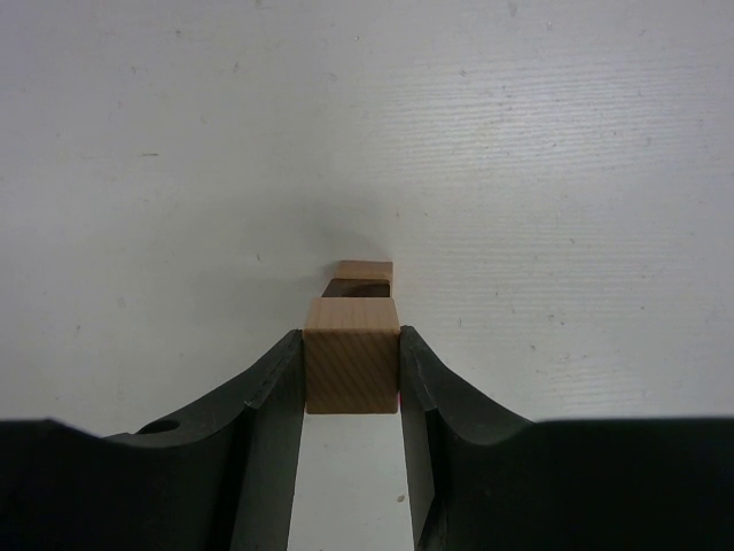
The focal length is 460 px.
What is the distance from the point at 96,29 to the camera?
23.5 centimetres

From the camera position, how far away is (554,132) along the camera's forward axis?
23.6 centimetres

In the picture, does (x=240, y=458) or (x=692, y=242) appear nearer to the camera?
(x=240, y=458)

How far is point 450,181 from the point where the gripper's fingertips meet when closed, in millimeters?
128

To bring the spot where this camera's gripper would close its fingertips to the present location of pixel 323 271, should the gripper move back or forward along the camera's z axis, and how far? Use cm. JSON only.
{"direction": "forward", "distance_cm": 10.8}

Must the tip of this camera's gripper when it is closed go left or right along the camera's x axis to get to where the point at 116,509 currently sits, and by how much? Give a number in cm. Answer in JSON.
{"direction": "left", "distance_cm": 1.9}

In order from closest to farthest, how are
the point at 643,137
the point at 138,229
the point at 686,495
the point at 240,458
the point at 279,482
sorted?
the point at 686,495 → the point at 240,458 → the point at 279,482 → the point at 643,137 → the point at 138,229

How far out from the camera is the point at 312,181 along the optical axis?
0.247m

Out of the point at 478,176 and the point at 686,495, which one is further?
the point at 478,176

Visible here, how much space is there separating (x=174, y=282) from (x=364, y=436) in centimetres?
14.6

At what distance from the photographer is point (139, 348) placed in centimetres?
27.2

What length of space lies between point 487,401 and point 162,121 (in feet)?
0.769

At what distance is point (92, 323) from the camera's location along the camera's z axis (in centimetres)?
27.0

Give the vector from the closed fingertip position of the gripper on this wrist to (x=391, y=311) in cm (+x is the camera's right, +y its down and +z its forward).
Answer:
(1.3, -0.8, 0.4)

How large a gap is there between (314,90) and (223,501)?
0.217 metres

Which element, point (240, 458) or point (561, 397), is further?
point (561, 397)

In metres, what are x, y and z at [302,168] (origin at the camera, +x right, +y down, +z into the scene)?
(-0.036, -0.060, 0.246)

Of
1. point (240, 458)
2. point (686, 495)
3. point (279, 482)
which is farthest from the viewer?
point (279, 482)

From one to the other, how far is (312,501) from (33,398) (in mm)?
188

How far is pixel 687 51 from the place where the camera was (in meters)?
0.226

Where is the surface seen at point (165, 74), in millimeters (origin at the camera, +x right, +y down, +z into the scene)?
(-108, -109, 238)

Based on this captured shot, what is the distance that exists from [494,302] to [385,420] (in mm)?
97

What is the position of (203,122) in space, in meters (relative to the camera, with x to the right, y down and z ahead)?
(-0.089, -0.084, 0.243)

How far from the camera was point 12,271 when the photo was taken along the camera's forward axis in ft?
0.870

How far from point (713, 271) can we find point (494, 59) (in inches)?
6.59

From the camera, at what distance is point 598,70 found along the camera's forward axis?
229mm

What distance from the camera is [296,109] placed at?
0.240m
